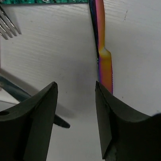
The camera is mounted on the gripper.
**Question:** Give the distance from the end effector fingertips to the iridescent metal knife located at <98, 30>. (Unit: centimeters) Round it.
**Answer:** 8 centimeters.

